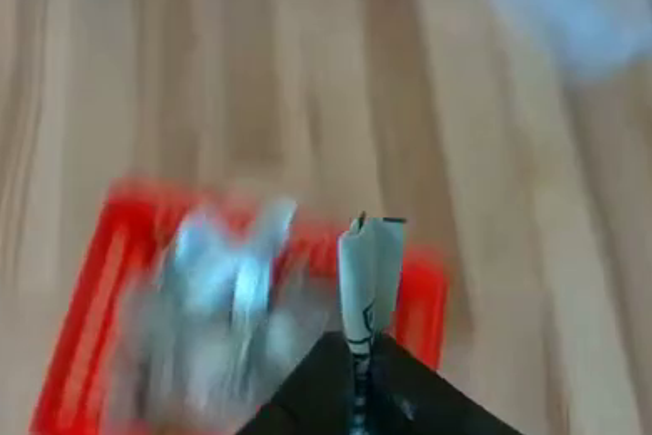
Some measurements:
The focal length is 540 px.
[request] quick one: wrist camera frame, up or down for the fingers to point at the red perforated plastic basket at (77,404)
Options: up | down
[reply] down
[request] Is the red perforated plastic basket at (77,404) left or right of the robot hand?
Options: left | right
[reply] left
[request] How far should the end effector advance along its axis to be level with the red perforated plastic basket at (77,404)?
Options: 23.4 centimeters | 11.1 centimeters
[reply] 11.1 centimeters
